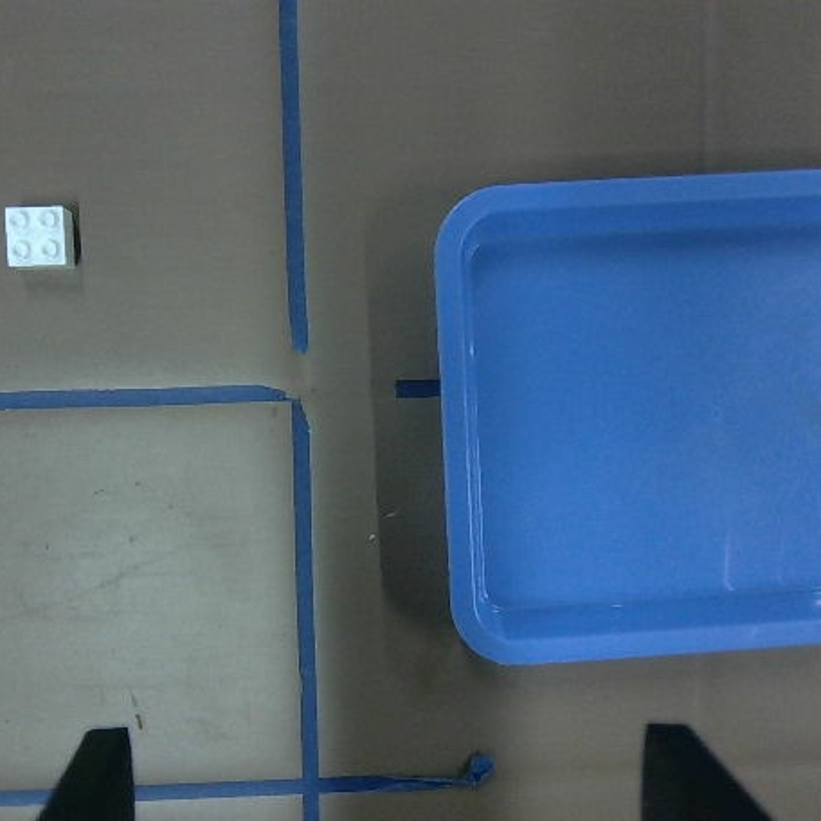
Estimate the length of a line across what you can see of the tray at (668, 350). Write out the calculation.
Physical span ~ 26.3 cm
Edge pixels: (664, 179), (686, 650)
Span in the image = sqrt((686 - 664)**2 + (650 - 179)**2) = 472 px
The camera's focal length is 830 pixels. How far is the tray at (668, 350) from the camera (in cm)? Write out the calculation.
Distance = focal length * physical span / span in the image = 830 * 26.3 / 472 = 46.2 cm
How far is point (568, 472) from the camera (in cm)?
49.3
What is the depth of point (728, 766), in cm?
51.4
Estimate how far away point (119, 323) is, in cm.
48.2
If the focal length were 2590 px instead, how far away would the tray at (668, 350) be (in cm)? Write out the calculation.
Distance = focal length * physical span / span in the image = 2590 * 26.3 / 472 = 144.3 cm
